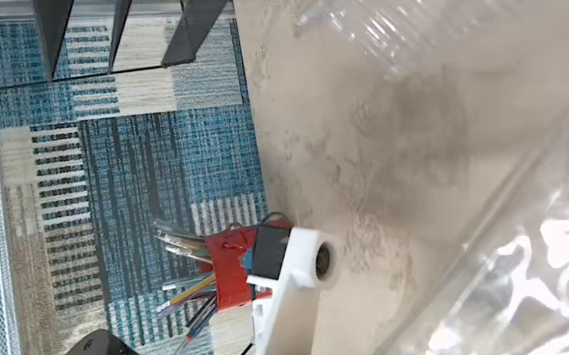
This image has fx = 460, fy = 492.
**Question:** How far does the spot at (392, 250) lie from the point of view of this shot?
**Answer:** 406 mm.

**Question:** Say how far the spot at (239, 173) is from the spot at (9, 92).
**Answer:** 348 mm.

**Question:** Determine whether the spot at (78, 28) is located at a distance greater than 1000 mm from the camera.
**Answer:** No.

**Question:** Check: the spot at (221, 119) nearer than 300 mm to camera?
**Answer:** No.

**Question:** Guess how far the spot at (202, 65) is from the lens.
**Answer:** 759 mm.

**Question:** How far off is the spot at (145, 138) from whoever took this picture?
**Answer:** 719 mm.

**Question:** Where along the depth axis is the spot at (239, 173), counting from the camera?
**Answer:** 766 mm.

